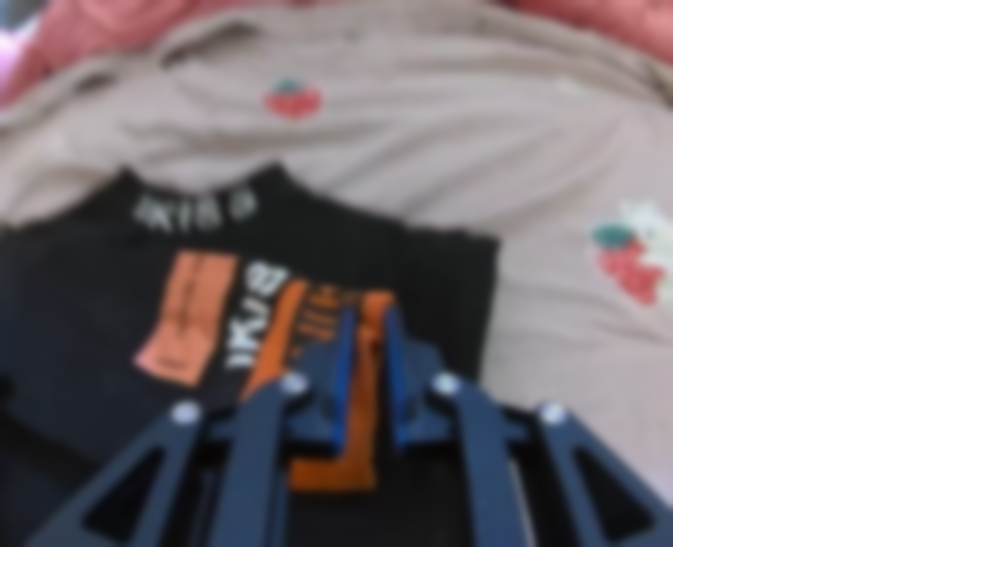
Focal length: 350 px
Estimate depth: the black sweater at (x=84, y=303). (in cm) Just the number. 19
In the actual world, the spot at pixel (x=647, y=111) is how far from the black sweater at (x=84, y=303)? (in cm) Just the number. 56
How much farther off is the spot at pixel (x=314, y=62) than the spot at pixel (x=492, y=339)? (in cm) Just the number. 13
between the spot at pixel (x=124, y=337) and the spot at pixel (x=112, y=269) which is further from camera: spot at pixel (x=112, y=269)
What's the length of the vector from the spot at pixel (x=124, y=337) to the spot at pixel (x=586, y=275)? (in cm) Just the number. 28
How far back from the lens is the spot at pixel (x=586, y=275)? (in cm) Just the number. 17
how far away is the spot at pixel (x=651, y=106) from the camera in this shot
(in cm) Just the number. 25
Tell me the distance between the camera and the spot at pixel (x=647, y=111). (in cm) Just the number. 24
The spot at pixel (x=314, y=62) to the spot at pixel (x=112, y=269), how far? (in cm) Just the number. 27
